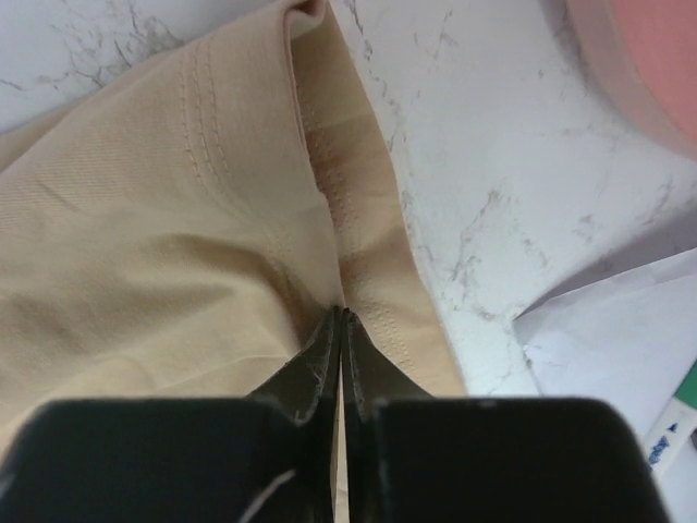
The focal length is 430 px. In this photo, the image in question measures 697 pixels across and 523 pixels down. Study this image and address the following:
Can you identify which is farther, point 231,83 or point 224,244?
point 224,244

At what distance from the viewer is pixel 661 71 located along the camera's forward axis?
10.9 cm

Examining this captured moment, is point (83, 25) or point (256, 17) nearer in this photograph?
point (256, 17)

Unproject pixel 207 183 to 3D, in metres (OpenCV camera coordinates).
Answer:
(-0.033, -0.018, 0.099)

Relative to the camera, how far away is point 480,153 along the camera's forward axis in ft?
0.47

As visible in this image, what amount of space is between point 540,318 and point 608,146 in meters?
0.07

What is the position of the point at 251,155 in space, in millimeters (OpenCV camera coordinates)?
(-22, -25, 97)

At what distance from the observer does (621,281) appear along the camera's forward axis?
0.16 metres

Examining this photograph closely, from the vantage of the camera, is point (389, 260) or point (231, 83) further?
point (389, 260)

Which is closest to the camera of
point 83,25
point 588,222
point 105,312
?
point 83,25

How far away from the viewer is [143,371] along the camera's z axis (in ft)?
0.50

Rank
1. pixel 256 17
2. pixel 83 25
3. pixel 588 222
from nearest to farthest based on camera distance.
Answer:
pixel 256 17 → pixel 83 25 → pixel 588 222

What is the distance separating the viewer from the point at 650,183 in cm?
15.4

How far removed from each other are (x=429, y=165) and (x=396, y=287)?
44 millimetres

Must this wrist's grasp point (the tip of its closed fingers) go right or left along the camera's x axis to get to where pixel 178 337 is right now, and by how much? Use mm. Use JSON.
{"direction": "left", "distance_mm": 56}

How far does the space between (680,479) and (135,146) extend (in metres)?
0.29

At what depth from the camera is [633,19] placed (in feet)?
0.34

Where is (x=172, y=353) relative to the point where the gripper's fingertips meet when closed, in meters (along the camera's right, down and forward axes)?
(-0.060, 0.012, 0.001)

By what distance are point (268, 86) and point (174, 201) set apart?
0.119 ft

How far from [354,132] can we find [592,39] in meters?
0.07

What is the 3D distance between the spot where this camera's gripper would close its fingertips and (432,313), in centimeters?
3.7

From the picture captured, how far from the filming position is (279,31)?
0.293ft

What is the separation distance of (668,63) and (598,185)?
1.95 inches

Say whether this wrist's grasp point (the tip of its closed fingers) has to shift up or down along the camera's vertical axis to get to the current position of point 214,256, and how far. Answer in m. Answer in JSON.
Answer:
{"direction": "up", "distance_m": 0.023}

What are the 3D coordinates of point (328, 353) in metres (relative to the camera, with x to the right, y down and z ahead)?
(-0.004, 0.022, 0.104)

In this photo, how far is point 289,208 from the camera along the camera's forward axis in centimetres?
11.3

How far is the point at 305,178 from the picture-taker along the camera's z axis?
104 millimetres
